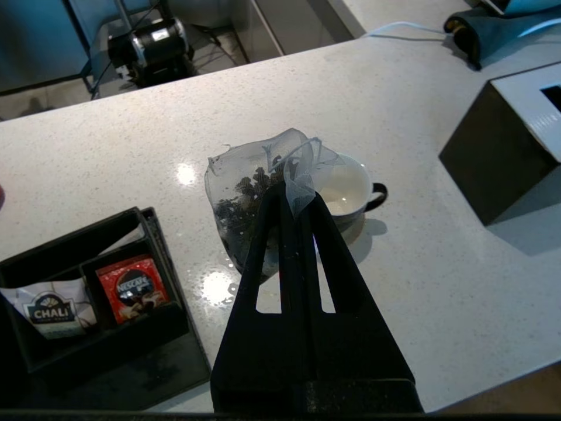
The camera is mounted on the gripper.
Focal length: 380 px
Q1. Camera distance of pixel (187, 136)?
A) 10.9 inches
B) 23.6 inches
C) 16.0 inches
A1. B) 23.6 inches

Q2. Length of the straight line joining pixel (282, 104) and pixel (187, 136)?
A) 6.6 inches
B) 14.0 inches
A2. A) 6.6 inches

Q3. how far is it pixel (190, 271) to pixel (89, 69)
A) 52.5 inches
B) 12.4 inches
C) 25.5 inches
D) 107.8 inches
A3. A) 52.5 inches

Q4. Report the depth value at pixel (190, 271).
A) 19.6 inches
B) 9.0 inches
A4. A) 19.6 inches

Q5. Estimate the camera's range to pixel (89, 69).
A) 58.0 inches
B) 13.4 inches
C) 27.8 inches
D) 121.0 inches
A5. A) 58.0 inches

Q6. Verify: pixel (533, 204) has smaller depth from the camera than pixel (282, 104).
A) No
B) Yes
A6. B) Yes

